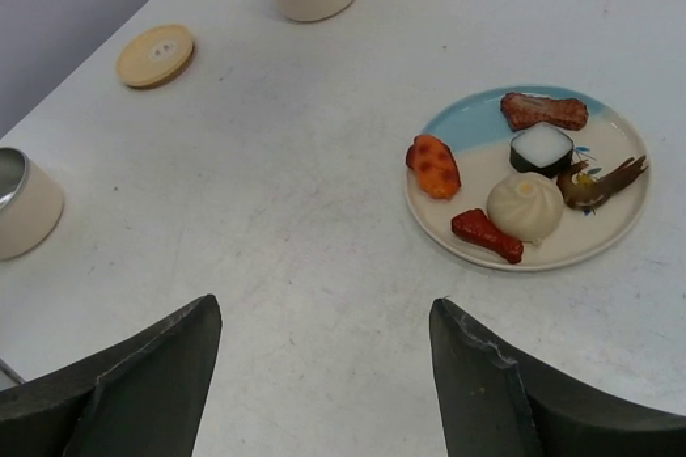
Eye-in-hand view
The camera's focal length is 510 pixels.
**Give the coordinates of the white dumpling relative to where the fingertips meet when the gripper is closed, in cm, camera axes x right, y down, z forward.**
(14.8, -5.6, 25.1)

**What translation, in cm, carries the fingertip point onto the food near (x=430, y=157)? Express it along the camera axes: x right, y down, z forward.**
(8.4, -10.4, 31.6)

